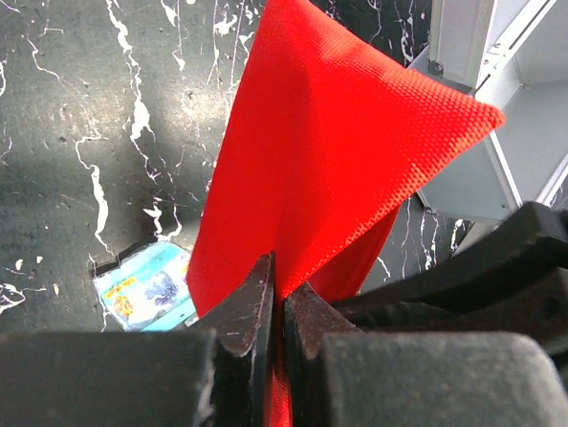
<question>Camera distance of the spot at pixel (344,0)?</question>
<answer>350 mm</answer>
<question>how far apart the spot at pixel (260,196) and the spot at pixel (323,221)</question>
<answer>47 mm</answer>
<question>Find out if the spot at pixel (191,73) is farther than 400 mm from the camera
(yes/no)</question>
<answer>no</answer>
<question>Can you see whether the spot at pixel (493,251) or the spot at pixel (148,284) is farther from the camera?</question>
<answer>the spot at pixel (148,284)</answer>
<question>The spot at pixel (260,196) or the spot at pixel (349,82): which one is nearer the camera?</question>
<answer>the spot at pixel (349,82)</answer>
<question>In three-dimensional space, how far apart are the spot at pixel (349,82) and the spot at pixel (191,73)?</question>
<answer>215 mm</answer>
